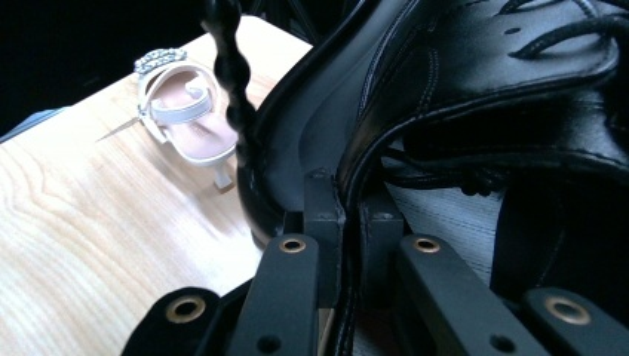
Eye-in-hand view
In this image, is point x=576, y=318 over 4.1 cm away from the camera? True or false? true
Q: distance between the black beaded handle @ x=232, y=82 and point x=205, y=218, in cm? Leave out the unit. 18.2
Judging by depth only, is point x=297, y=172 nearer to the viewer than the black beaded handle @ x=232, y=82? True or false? false
